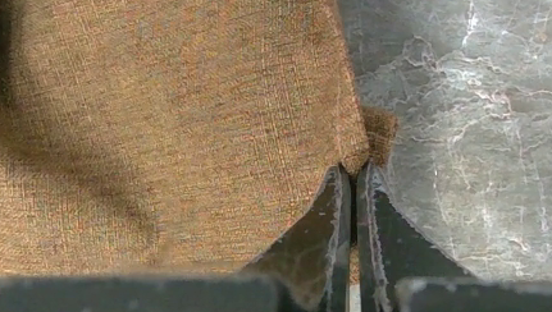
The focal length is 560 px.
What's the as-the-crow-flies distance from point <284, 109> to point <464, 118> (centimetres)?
6.9
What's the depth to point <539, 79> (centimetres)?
18.9
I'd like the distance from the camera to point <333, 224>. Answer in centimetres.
10.2
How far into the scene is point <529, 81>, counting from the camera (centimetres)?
19.0
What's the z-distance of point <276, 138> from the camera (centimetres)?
18.2
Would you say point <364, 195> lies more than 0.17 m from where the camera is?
Nope
